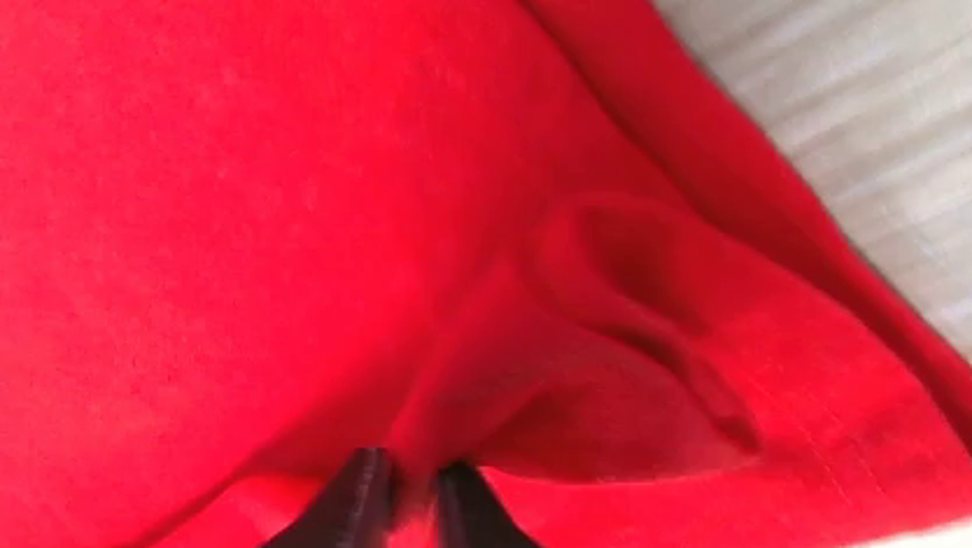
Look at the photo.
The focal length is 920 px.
fingertip plane to the red cloth located at (152, 155):
6 cm
the red cloth located at (152, 155) offset from gripper (L/R):
left: 5 cm
